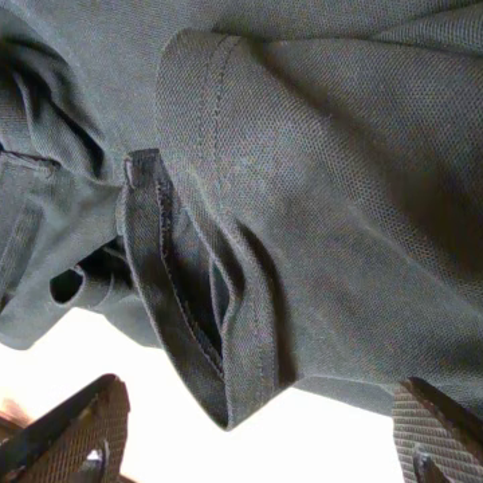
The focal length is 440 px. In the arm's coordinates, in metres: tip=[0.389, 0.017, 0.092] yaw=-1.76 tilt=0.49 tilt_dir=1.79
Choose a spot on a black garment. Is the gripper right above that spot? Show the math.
Black garment: at (384, 176)
Where the gripper would land: (333, 268)
Error right in the image: about 0.008 m
Error up in the image: about 0.031 m
Image right, in the arm's axes = (cos(yaw), sin(yaw)) = (cos(-1.76), sin(-1.76)) = (-0.188, -0.982)
Image up, in the arm's axes = (-sin(yaw), cos(yaw)) = (0.982, -0.188)
Move = error right * image right + error up * image up = 0.008 * (-0.188, -0.982) + 0.031 * (0.982, -0.188) = (0.029, -0.014) m
Target = tip + move = (0.389, 0.017) + (0.029, -0.014) = (0.418, 0.003) m
Length of the move = sqrt(0.029^2 + (-0.014)^2) = 0.032 m
Lined up (within 0.02 m)? 0.032 >= 0.02, so no
